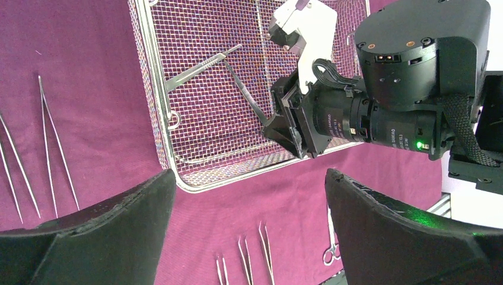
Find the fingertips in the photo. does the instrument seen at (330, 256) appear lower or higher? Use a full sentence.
In the photo, the instrument seen at (330, 256) appears lower than the fingertips.
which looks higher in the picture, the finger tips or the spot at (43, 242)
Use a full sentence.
In the picture, the finger tips appear higher than the spot at (43, 242).
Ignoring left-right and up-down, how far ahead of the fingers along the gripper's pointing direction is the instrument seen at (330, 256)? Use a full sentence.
The remaining forward travel before the fingers are even with the instrument seen at (330, 256) is 52 mm.
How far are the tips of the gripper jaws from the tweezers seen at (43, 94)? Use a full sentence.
Measured from the fingertips, the tweezers seen at (43, 94) are 215 mm away.
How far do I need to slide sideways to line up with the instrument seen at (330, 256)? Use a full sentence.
For the fingers to line up with the instrument seen at (330, 256), the hand should shift 142 mm to the right.
